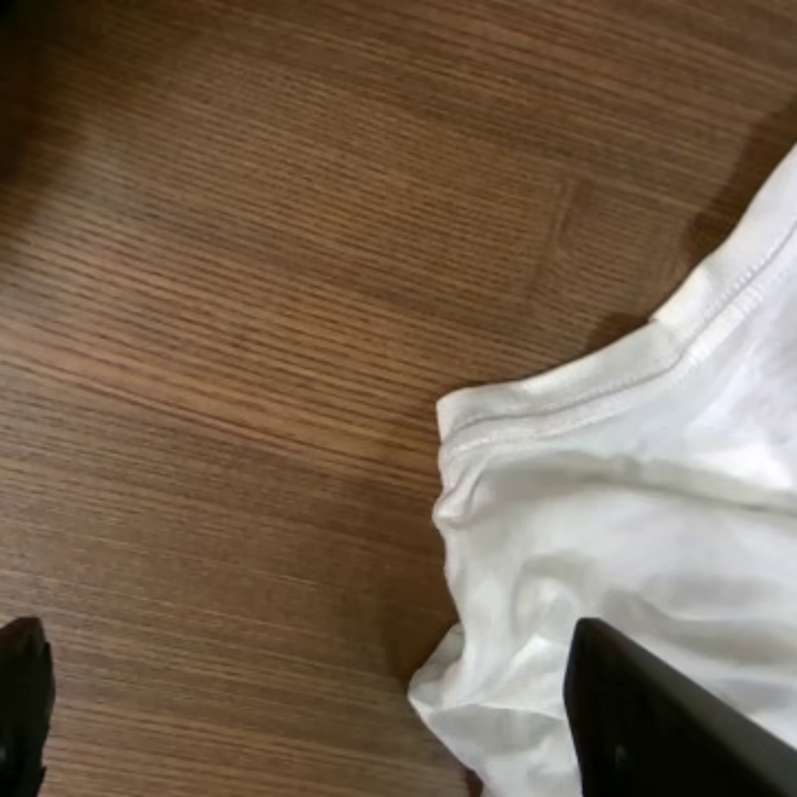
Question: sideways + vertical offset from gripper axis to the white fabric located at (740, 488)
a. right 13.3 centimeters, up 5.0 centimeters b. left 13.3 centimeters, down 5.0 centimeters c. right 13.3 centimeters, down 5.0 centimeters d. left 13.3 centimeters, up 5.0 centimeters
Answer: c

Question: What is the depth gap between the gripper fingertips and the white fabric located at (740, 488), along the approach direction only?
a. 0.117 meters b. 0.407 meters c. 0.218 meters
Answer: a

